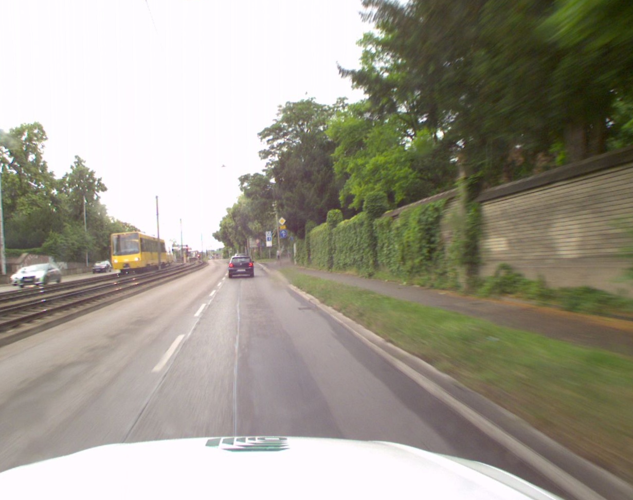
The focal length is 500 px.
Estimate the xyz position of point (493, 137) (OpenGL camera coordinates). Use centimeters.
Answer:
(328, 212, -1021)

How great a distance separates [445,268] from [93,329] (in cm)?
1007

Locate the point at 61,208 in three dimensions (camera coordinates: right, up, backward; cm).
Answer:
(-3405, 541, -6185)

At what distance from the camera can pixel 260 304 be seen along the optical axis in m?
14.9

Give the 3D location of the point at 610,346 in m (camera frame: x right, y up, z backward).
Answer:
(3.53, -1.17, -6.80)

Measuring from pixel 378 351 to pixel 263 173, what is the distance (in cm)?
4607

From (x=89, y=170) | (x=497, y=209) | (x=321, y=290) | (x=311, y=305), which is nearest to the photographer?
(x=497, y=209)

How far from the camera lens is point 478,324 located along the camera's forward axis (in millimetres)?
8142

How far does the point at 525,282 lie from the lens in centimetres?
1154

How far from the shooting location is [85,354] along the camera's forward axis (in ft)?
24.6

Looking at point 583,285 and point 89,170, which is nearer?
point 583,285

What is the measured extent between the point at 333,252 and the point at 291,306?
50.9 feet

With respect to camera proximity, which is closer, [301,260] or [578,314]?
[578,314]

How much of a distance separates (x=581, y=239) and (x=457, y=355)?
5.12 m

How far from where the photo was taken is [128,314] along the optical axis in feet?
42.8

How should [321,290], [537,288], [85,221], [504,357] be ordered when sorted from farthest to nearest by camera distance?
[85,221]
[321,290]
[537,288]
[504,357]

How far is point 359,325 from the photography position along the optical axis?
9.83m

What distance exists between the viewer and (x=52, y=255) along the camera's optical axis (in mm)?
53529

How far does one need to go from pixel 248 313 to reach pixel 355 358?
6087 mm

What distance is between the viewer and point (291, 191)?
40.9 metres

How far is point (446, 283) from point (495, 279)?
2.55 m

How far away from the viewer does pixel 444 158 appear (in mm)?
27882

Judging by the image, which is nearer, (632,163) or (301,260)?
(632,163)
